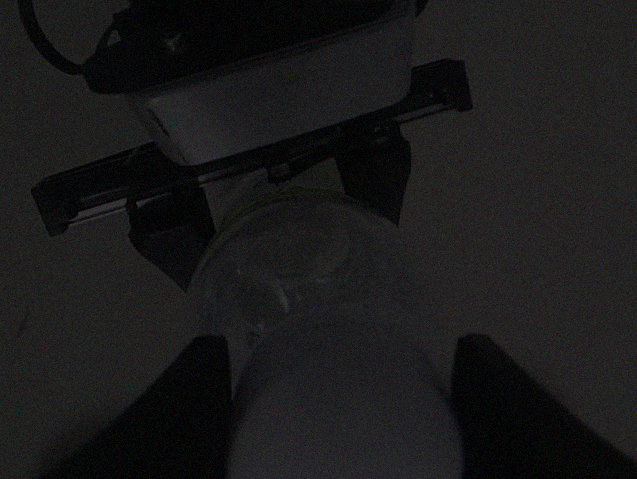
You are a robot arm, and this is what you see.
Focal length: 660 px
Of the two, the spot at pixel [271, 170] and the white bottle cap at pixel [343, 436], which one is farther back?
That's the spot at pixel [271, 170].
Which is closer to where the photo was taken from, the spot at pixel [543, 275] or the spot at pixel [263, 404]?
Looks like the spot at pixel [263, 404].
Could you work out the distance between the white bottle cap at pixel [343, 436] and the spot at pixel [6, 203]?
I get 286 mm.
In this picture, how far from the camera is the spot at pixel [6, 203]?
That's 334 mm.
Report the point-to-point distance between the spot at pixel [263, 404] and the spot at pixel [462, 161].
The distance is about 286 mm.
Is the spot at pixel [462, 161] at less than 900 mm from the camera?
yep
